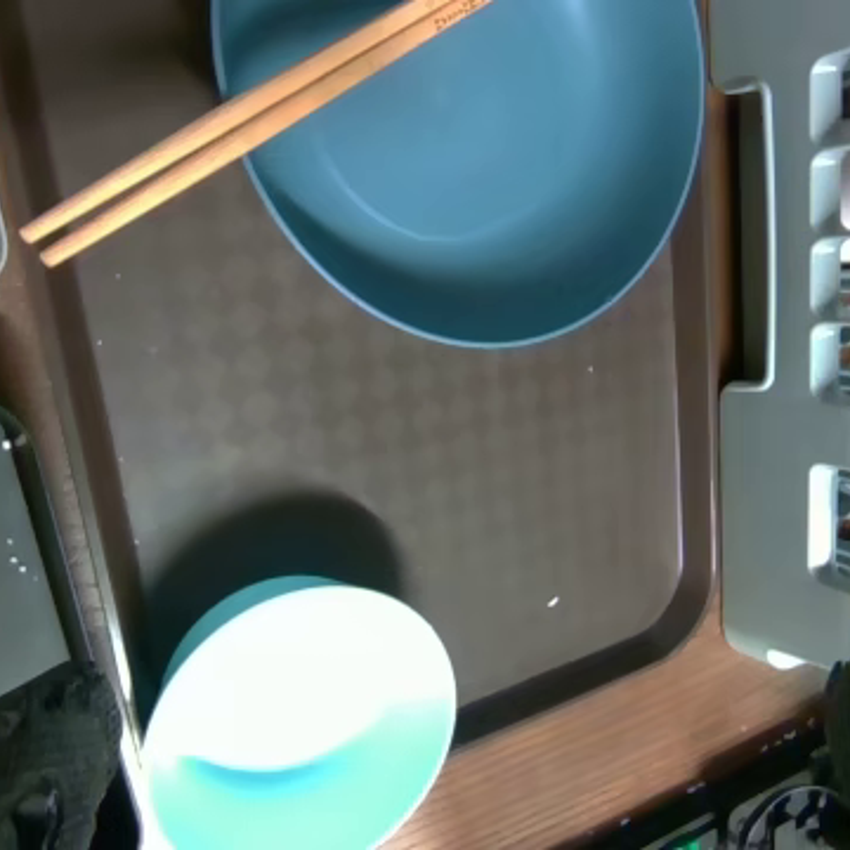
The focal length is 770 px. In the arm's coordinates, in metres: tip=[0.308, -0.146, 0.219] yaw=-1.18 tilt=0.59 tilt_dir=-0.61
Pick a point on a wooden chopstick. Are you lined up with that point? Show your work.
Wooden chopstick: at (237, 109)
Where the gripper would land: (170, 432)
Offset right in the image ≈ 0.013 m
Offset up in the image ≈ 0.106 m
Image right, in the arm's axes = (cos(yaw), sin(yaw)) = (cos(-1.18), sin(-1.18)) = (0.381, -0.925)
Image up, in the arm's axes = (-sin(yaw), cos(yaw)) = (0.925, 0.381)
Move = offset right × image right + offset up × image up = 0.013 × (0.381, -0.925) + 0.106 × (0.925, 0.381) = (0.103, 0.028) m
Target = tip + move = (0.308, -0.146) + (0.103, 0.028) = (0.411, -0.118) m
Length of the move = √(0.103² + 0.028²) = 0.107 m
Lined up (within 0.02 m)? 0.107 ≥ 0.02, so no
